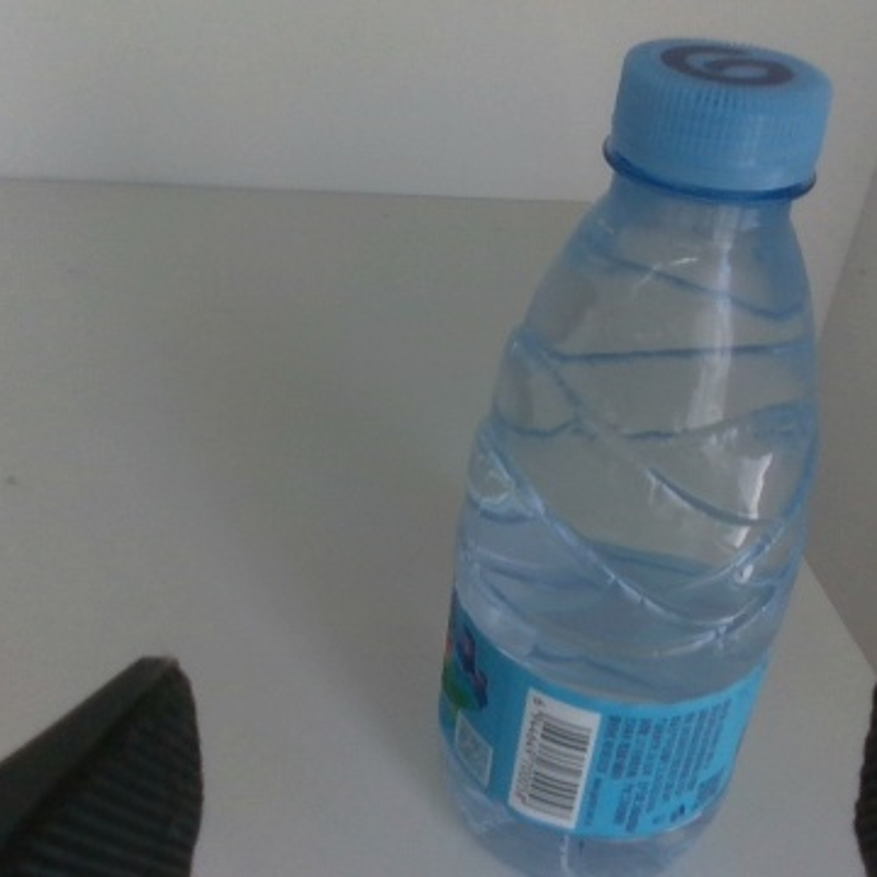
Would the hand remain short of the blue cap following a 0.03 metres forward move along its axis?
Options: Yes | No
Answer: Yes
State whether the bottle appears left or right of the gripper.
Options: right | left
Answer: right
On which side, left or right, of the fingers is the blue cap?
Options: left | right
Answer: right
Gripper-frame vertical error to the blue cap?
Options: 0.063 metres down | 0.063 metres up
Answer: 0.063 metres up
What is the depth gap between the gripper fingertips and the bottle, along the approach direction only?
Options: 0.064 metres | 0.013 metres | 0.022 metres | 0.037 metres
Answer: 0.064 metres
